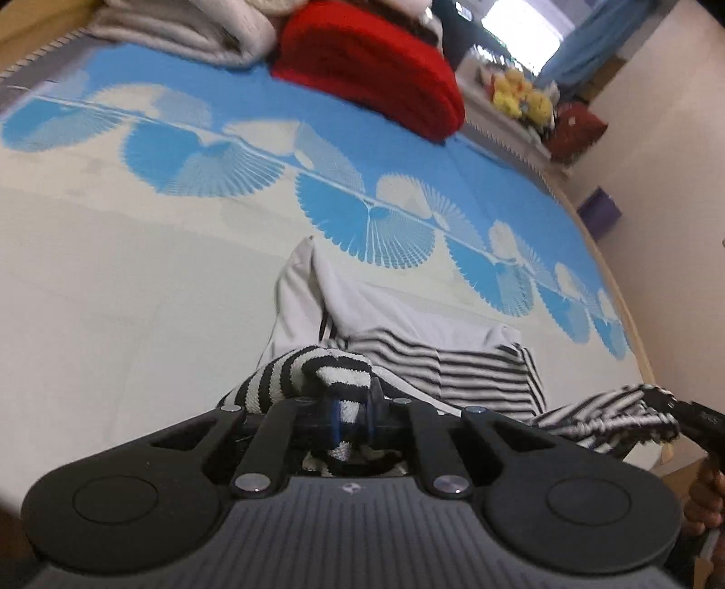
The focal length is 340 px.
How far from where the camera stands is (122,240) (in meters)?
0.32

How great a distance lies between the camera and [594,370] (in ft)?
2.33

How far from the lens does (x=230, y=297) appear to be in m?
0.36

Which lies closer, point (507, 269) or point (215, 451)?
point (215, 451)

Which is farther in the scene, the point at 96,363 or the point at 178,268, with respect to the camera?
the point at 178,268

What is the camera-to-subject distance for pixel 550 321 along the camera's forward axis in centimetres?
70.2

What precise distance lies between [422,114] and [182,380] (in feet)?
3.02

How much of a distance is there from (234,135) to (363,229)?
28.7 cm

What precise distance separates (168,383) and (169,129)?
429mm

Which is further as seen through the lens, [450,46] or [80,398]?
[450,46]

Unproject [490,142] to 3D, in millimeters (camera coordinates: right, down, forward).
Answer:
(610, -734, 1325)

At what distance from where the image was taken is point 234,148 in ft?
1.63

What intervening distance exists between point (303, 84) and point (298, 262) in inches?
24.98

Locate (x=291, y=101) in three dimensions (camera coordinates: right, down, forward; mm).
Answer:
(-152, -475, 682)

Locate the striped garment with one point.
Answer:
(476, 376)

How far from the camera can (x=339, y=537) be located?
0.152 feet

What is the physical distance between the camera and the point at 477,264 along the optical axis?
66.0 cm

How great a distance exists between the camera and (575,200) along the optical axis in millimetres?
1538
